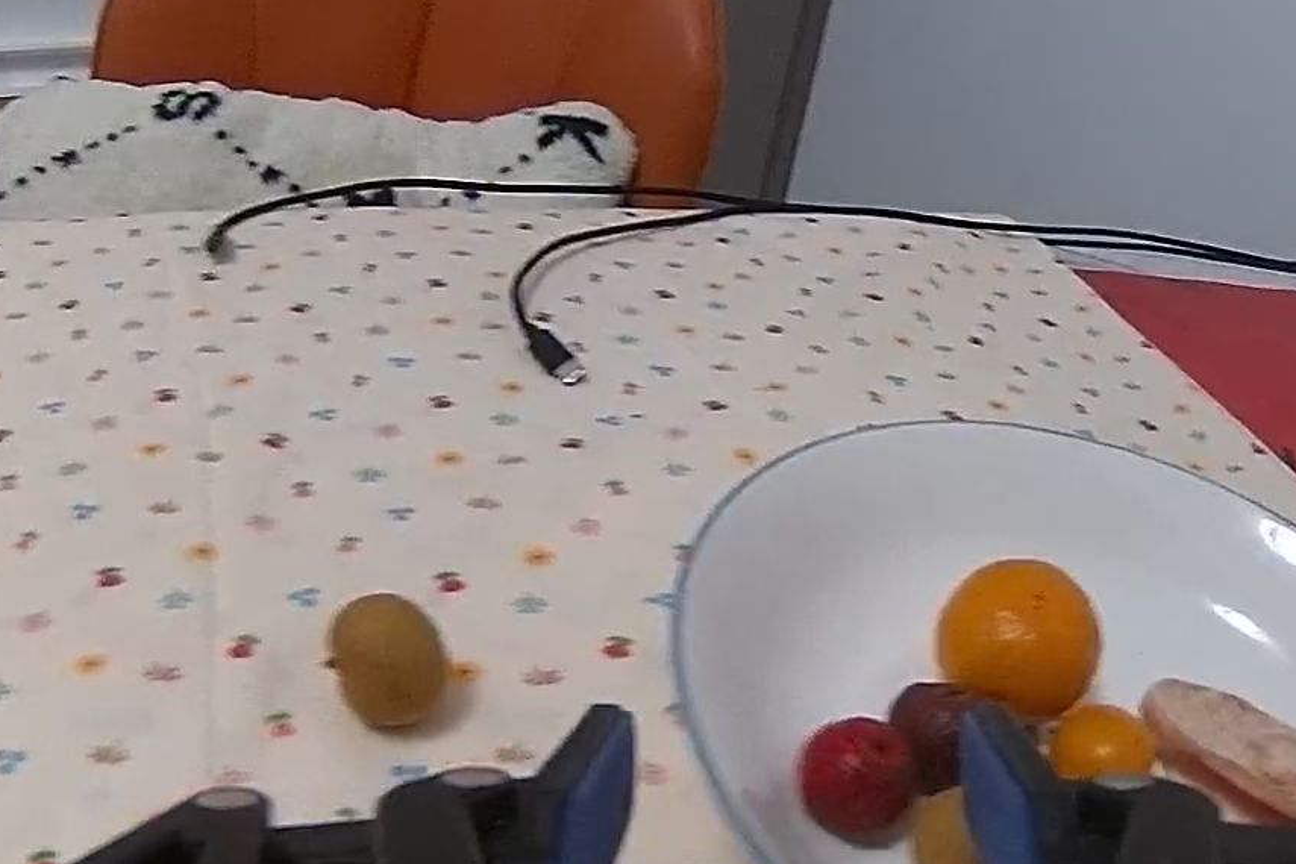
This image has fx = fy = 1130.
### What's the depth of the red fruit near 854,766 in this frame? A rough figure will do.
about 0.21 m

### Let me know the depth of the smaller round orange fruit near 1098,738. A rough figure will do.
about 0.23 m

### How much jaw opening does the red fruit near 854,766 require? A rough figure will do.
about 0.02 m

